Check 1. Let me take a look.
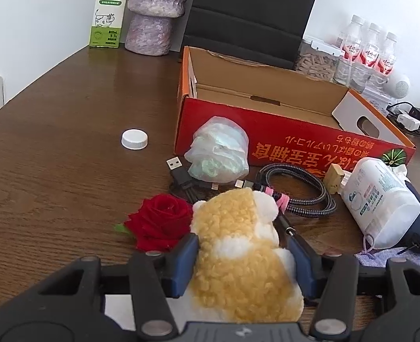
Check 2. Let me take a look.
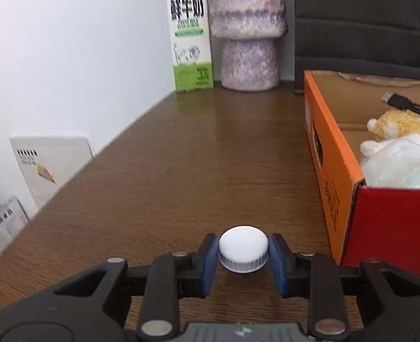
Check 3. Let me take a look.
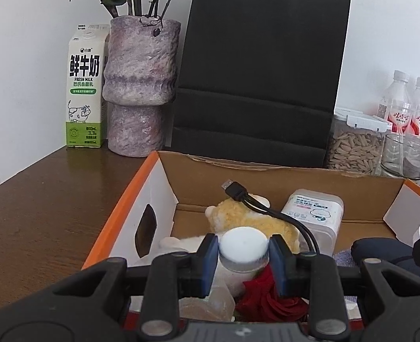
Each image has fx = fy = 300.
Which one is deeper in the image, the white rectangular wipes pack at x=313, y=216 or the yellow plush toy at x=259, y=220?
The white rectangular wipes pack.

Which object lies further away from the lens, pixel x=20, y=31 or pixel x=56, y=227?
Pixel x=20, y=31.

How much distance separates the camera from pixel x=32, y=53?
About 23.0 inches.

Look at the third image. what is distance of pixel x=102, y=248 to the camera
About 6.4 inches.

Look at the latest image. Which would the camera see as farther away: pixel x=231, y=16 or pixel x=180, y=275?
Pixel x=231, y=16.

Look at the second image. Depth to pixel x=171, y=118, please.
About 16.6 inches.

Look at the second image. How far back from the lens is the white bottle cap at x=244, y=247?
About 5.4 inches.

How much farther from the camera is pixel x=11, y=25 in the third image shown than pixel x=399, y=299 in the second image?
19.9 inches.

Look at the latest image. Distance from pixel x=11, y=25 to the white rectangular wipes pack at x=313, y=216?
About 31.4 inches.

